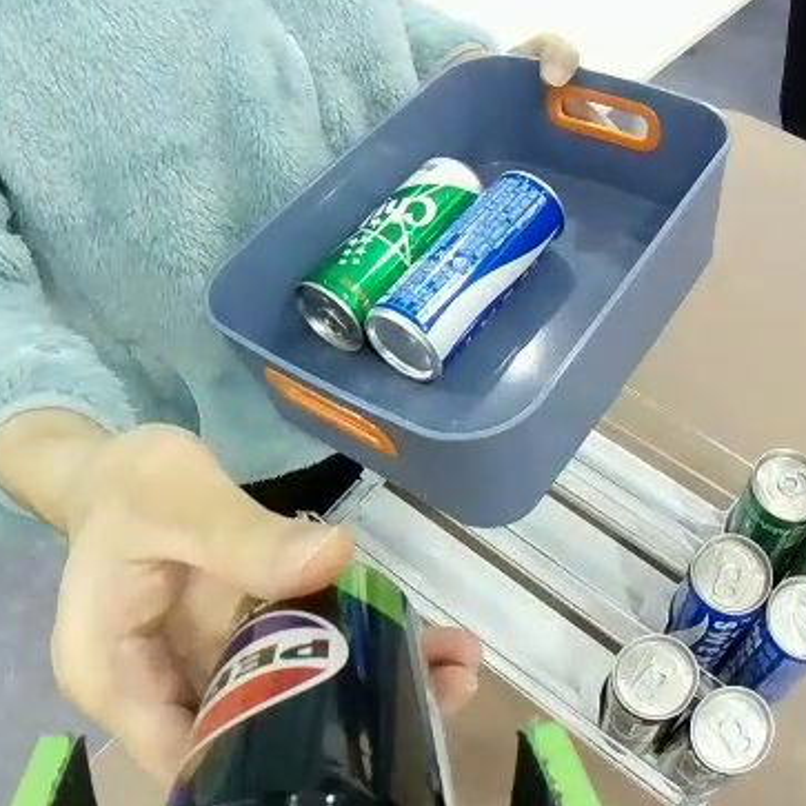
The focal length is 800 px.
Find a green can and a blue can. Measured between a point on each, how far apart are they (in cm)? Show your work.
Green can: pixel (338, 294), depth ≈ 42.5 cm
Blue can: pixel (462, 278), depth ≈ 40.6 cm
Difference across the image ≈ 6.5 cm
Depth difference = 42.5 - 40.6 = 1.9 cm
Distance = √(difference across the image² + depth difference²) = √(6.5² + 1.9²) = 6.8 cm
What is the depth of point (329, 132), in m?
0.497
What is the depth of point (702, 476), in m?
0.603
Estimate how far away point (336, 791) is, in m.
0.105
